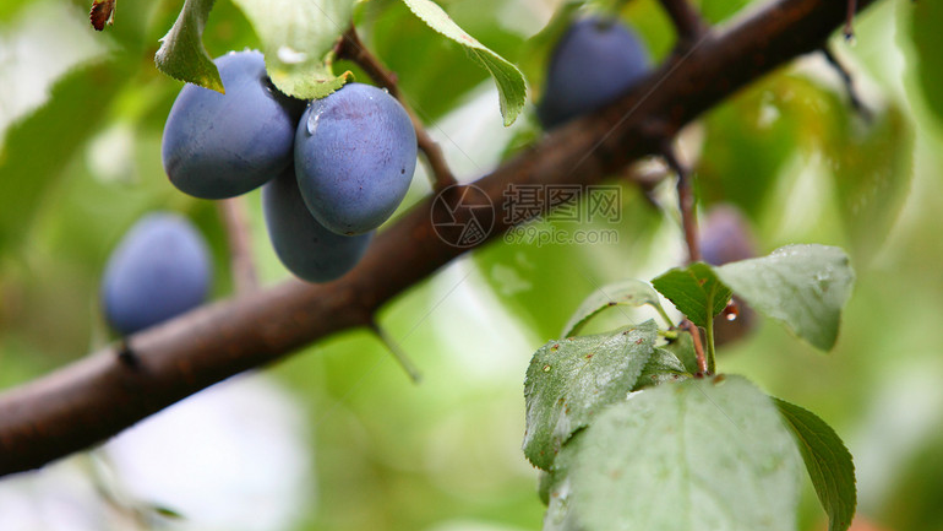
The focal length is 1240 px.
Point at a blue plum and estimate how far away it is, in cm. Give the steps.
Pixel: (354, 158)
Edge pixels: (345, 233), (363, 85)
Apparent size = √((363 − 345)² + (233 − 85)²) = 149 px
Actual size ≈ 3.9 cm
Depth = focal length × actual size / apparent size = 1240 × 3.9 / 149 = 32.5 cm
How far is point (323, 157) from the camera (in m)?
0.32
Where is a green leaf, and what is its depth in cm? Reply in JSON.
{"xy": [473, 48], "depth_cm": 29.7}
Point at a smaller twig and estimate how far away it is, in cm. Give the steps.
Pixel: (391, 85)
Edge pixels: (344, 31), (453, 184)
Apparent size = √((453 − 344)² + (184 − 31)²) = 188 px
Actual size ≈ 5.1 cm
Depth = focal length × actual size / apparent size = 1240 × 5.1 / 188 = 33.6 cm
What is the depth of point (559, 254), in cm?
50.9
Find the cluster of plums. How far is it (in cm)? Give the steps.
Pixel: (277, 156)
Edge pixels: (103, 278), (404, 109)
Apparent size = √((404 − 103)² + (278 − 109)²) = 345 px
Actual size ≈ 9.2 cm
Depth = focal length × actual size / apparent size = 1240 × 9.2 / 345 = 33.1 cm
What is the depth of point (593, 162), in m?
0.44
